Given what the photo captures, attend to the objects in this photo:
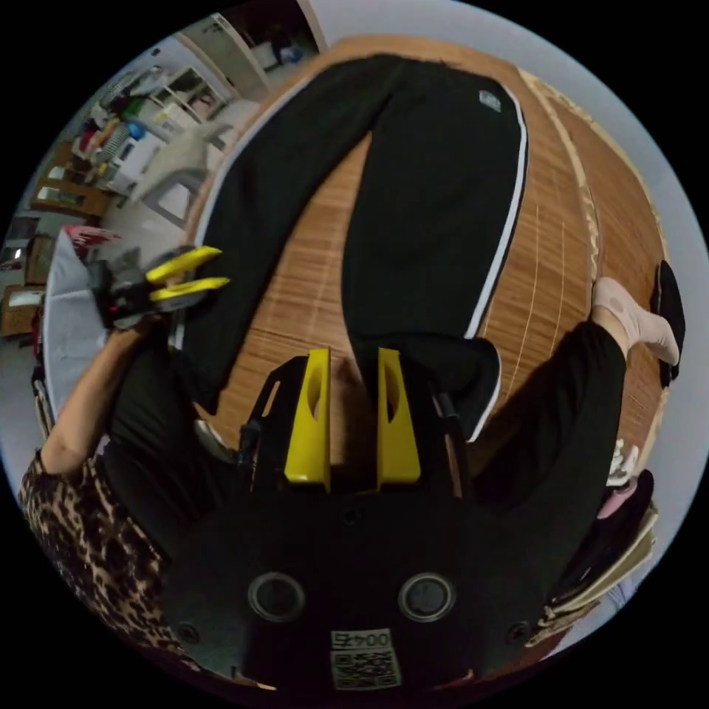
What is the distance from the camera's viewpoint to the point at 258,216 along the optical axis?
30.2 cm

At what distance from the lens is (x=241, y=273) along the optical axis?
0.32 meters

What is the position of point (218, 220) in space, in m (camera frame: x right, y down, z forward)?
(-0.278, -0.284, 0.306)

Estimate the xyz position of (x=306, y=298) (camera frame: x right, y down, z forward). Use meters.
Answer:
(-0.082, -0.101, 0.323)

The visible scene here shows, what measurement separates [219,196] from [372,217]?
338 mm

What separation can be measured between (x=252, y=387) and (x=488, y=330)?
0.43m

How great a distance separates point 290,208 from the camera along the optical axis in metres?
0.30

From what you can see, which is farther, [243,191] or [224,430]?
[224,430]

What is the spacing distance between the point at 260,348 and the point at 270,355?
0.99 inches

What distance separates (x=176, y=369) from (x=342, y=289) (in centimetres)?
39.4

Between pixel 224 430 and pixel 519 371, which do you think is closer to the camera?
pixel 519 371

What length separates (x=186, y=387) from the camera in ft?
1.18

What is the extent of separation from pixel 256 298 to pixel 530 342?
1.595ft

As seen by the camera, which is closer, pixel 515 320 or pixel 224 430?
pixel 515 320

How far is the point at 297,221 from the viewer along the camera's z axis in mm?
309

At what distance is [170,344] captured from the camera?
13.74 inches

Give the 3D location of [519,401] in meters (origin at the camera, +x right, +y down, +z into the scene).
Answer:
(0.292, 0.072, 0.296)

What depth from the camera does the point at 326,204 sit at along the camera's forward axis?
0.30m

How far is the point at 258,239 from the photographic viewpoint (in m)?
0.31

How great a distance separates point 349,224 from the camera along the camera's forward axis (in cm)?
28.9

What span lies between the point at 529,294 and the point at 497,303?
0.07m
